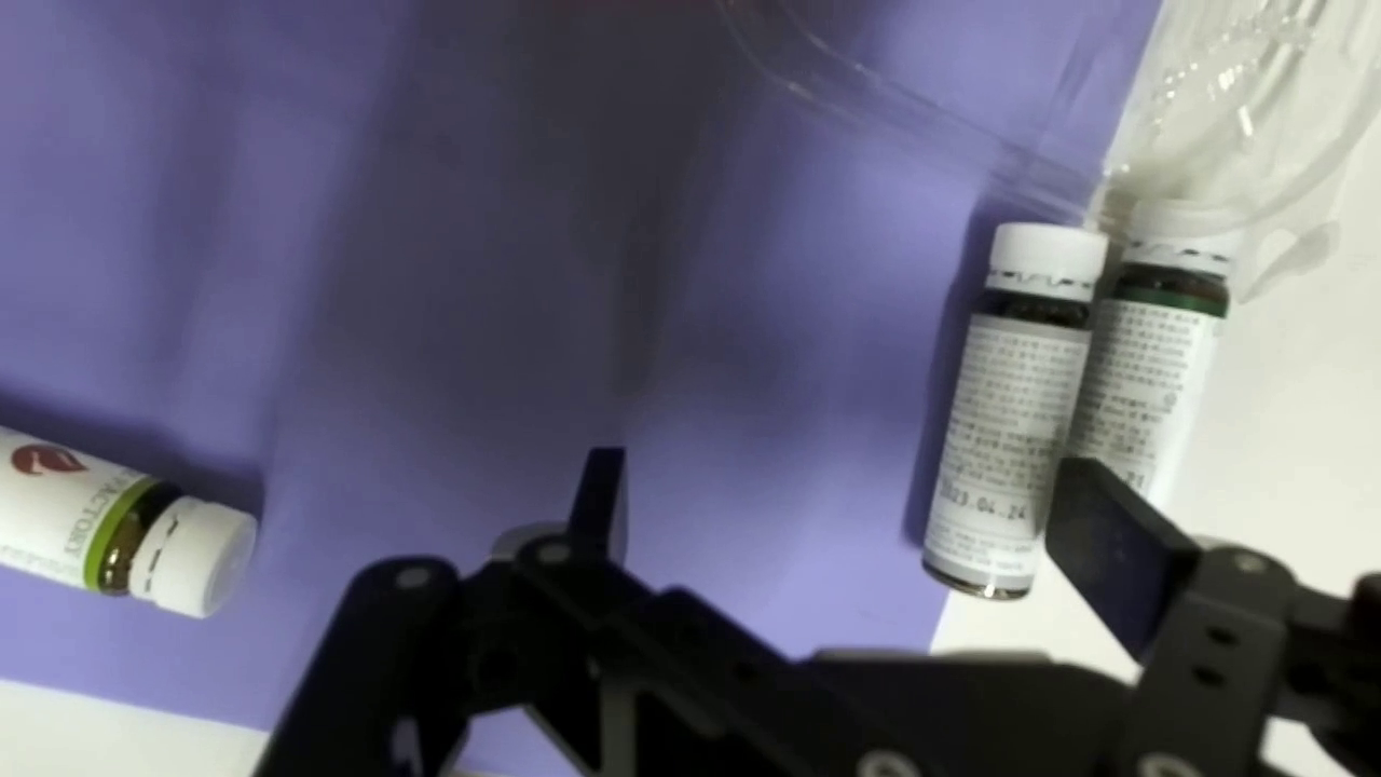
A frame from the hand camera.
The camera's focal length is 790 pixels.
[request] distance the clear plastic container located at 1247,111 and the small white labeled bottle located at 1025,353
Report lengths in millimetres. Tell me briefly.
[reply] ~78 mm
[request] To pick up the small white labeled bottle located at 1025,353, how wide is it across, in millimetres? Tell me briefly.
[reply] Probably around 24 mm.
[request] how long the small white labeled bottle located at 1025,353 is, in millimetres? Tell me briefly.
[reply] Somewhere around 80 mm.
